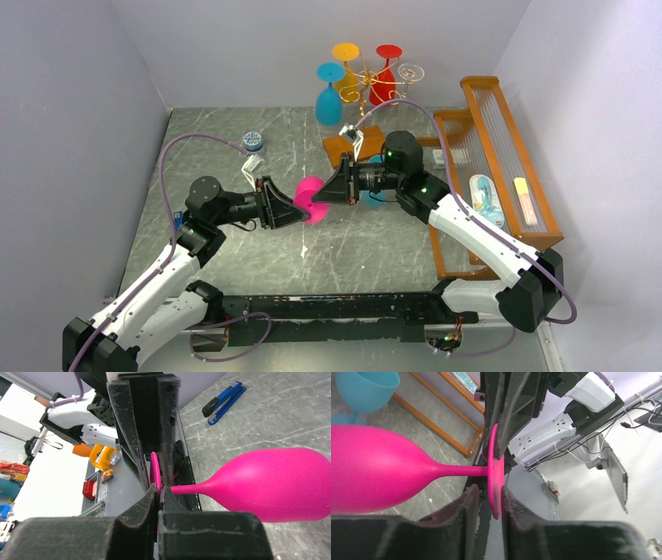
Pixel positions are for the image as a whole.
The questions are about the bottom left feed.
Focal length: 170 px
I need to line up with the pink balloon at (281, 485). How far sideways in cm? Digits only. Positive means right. 10.3
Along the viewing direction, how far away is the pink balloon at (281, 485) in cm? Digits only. 14.5
